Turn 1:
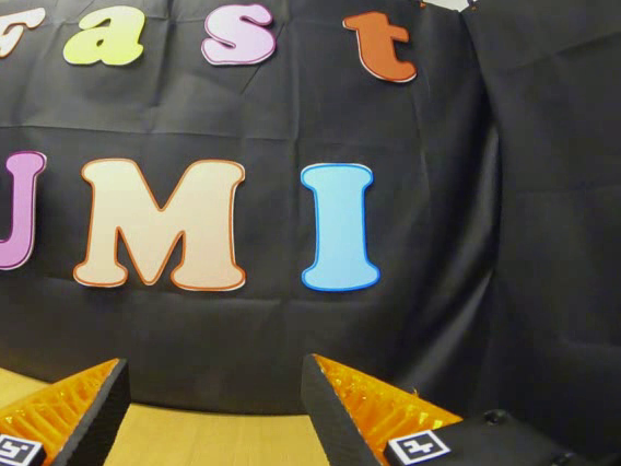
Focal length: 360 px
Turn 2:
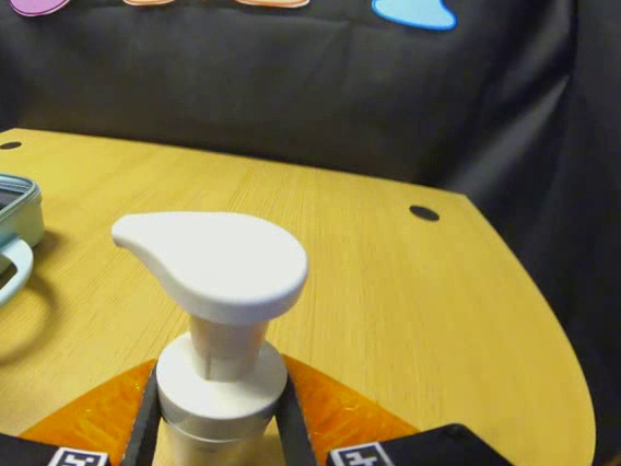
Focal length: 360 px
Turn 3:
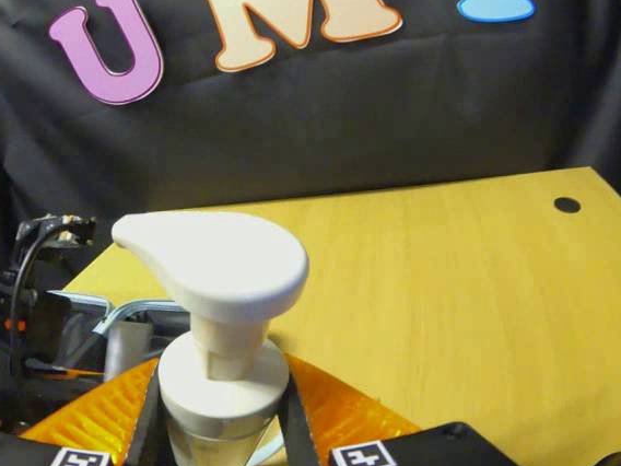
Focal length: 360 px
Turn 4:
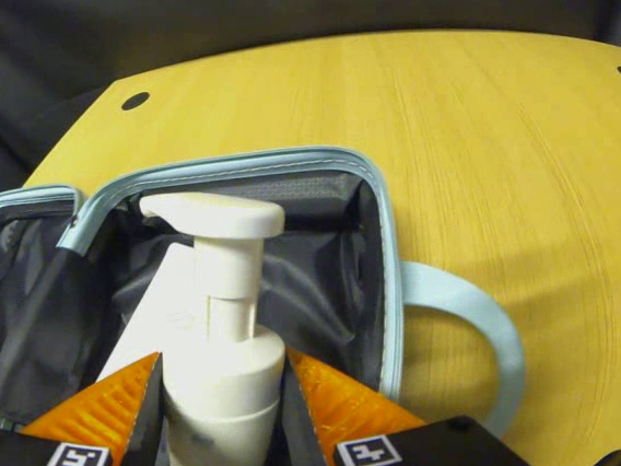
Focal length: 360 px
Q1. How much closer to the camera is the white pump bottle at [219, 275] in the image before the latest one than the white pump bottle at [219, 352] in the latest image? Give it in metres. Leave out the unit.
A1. 0.028

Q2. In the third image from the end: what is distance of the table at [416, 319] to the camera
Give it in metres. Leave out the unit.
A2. 0.362

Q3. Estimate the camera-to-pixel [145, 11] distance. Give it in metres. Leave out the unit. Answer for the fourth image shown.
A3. 0.429

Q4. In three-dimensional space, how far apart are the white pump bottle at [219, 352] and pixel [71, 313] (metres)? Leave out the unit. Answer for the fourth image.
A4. 0.176

